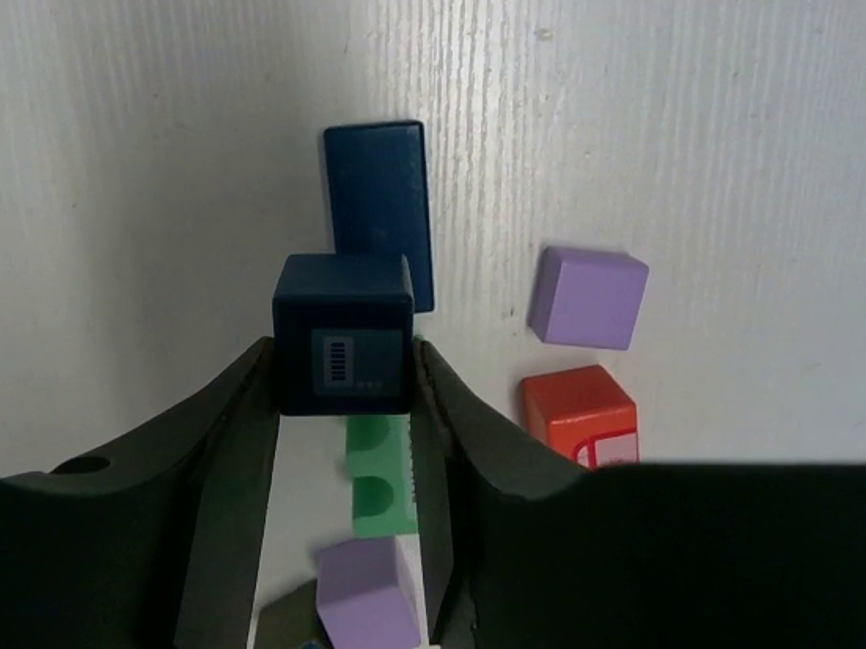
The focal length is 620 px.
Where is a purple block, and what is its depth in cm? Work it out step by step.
Location: (588, 294)
Edge pixels: (538, 292), (640, 304)
Span in pixels = √((640 - 538)² + (304 - 292)²) = 103 px
Actual span ≈ 3.2 cm
Depth = focal length × actual span / span in pixels = 620 × 3.2 / 103 = 19.3 cm
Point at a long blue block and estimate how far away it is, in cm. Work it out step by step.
Location: (377, 205)
Edge pixels: (332, 223), (429, 215)
Span in pixels = √((429 - 332)² + (223 - 215)²) = 97 px
Actual span ≈ 3.0 cm
Depth = focal length × actual span / span in pixels = 620 × 3.0 / 97 = 19.2 cm
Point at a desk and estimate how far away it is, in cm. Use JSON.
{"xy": [73, 135], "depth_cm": 19.0}
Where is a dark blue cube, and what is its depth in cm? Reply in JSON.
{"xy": [344, 354], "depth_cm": 13.1}
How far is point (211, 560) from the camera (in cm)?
8.3
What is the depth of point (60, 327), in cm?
20.9
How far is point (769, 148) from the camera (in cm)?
20.0
